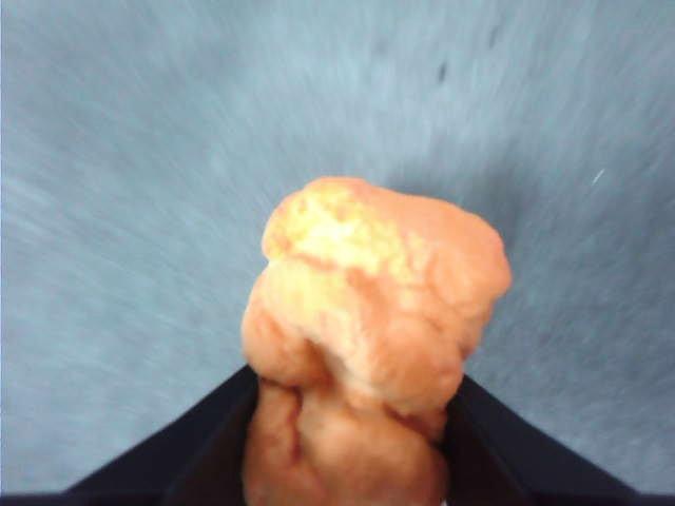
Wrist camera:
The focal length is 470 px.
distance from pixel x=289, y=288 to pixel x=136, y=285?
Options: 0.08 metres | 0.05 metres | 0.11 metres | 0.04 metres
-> 0.11 metres
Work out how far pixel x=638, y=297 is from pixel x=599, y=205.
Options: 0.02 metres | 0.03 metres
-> 0.03 metres
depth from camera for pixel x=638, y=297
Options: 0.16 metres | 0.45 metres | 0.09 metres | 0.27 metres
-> 0.16 metres
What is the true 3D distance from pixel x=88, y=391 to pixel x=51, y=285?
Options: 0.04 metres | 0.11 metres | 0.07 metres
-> 0.04 metres
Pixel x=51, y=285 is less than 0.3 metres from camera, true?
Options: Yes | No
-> Yes
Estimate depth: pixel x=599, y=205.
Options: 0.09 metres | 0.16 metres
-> 0.16 metres
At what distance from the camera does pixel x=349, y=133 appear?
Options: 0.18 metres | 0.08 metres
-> 0.18 metres
